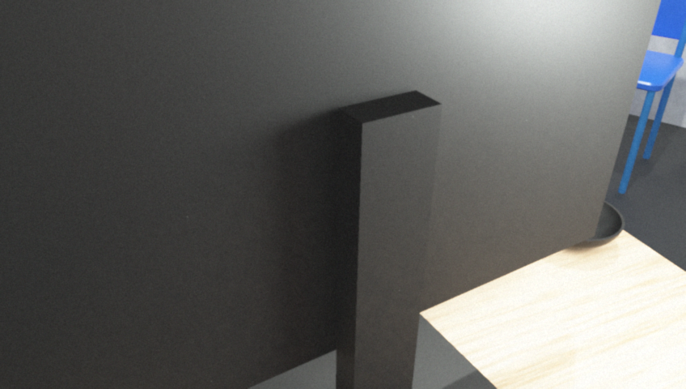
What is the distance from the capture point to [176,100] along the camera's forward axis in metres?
0.287

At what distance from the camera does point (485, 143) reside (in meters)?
0.422

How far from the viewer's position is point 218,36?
0.929ft

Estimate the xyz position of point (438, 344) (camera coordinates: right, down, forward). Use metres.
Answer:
(0.088, 0.139, 0.550)

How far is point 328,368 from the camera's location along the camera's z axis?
52.4 centimetres

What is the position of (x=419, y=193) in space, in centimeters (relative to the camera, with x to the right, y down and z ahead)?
(4.7, -0.1, 36.9)

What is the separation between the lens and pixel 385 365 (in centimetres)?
43.4

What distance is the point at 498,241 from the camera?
0.487m

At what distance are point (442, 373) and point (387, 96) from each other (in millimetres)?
279

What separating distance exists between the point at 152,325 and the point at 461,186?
229mm

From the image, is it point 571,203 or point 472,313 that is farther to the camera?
point 472,313

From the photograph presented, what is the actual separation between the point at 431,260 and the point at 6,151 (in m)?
0.295

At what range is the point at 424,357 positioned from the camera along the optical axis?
1.760ft

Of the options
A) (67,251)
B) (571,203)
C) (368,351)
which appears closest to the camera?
(67,251)

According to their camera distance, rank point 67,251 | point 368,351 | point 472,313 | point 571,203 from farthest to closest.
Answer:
point 472,313, point 571,203, point 368,351, point 67,251

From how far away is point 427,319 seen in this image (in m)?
0.593

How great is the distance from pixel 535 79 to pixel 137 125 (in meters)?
0.274

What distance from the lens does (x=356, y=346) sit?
406 millimetres

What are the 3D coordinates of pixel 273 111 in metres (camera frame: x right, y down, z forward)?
(-0.037, -0.044, 0.318)

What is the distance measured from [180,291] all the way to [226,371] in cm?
7.9

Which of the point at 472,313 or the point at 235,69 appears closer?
the point at 235,69

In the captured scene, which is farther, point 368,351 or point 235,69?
point 368,351

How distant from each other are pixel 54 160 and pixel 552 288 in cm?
52.4
